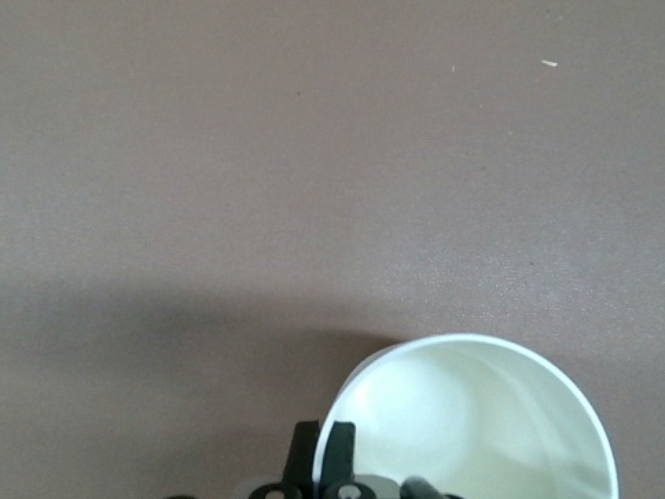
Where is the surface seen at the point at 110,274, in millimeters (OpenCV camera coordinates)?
(-91, 10, 220)

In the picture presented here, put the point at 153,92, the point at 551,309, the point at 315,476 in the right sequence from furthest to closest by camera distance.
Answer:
the point at 153,92, the point at 551,309, the point at 315,476

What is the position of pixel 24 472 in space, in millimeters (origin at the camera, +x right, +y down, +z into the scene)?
(-123, 89, 213)

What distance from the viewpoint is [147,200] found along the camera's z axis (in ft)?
0.728

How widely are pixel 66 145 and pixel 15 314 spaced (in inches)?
2.88

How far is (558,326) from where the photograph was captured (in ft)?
0.672

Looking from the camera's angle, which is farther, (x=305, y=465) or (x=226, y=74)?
(x=226, y=74)

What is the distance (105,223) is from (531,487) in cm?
18.9

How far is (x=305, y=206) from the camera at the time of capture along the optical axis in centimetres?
21.7

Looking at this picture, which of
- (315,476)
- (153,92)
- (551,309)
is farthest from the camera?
(153,92)

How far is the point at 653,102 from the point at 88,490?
275 millimetres

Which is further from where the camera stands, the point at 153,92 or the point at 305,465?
the point at 153,92

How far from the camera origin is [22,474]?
0.213 m

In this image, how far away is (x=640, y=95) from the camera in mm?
213

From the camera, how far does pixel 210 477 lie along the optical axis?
20.8cm

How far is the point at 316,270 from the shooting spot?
0.214 m

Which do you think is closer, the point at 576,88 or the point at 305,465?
the point at 305,465

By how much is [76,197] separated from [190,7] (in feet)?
0.309

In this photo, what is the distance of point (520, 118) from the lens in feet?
0.705

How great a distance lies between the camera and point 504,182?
0.213 m

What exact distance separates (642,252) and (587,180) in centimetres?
3.5

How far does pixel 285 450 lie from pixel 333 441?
0.231 feet

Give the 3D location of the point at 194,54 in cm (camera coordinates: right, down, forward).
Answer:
(-5.8, -8.3, 22.8)
